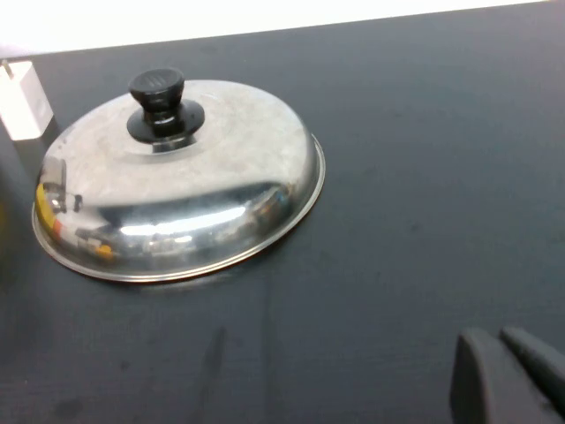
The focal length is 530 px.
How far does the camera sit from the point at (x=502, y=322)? 299 millimeters
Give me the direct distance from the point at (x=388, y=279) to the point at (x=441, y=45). 323 millimeters
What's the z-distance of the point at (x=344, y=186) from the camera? 395 millimeters
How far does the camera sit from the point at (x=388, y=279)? 328 millimeters
